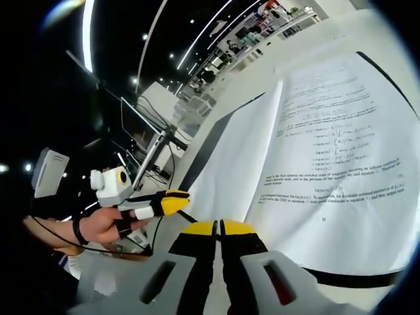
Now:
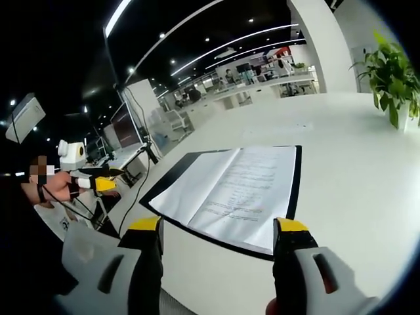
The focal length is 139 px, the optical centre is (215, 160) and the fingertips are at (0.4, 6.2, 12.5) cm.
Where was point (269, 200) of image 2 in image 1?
[395, 133]
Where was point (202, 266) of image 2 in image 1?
out of view
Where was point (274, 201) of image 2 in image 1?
[404, 132]
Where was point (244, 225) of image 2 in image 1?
[380, 214]
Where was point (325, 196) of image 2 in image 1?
out of view
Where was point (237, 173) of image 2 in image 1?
[301, 106]
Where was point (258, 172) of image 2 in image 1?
[336, 92]
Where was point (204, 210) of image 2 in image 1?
[266, 200]
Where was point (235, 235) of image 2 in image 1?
[367, 253]
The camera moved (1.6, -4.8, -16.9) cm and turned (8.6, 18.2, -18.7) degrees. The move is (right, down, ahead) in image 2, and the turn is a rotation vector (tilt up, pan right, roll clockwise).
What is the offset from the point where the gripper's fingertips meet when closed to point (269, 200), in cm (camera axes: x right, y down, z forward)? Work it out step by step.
Match in image 1: (395, 133)
Lens distortion: too large to triangulate
Depth ≈ 23.9 cm
Right of the camera ≈ 10.2 cm
Down from the camera ≈ 7.6 cm
Offset = (right, down, depth) - fingertips = (10.2, 7.6, 23.9) - (0.4, 6.2, 12.5) = (9.8, 1.4, 11.4) cm
Between the fingers? no
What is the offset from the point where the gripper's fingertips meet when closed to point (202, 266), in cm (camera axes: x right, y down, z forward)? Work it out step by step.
Match in image 1: out of view, so can't triangulate
Depth ≈ 18.4 cm
Right of the camera ≈ -2.2 cm
Down from the camera ≈ 18.0 cm
Offset = (right, down, depth) - fingertips = (-2.2, 18.0, 18.4) - (0.4, 6.2, 12.5) = (-2.6, 11.8, 5.9) cm
Between the fingers? no
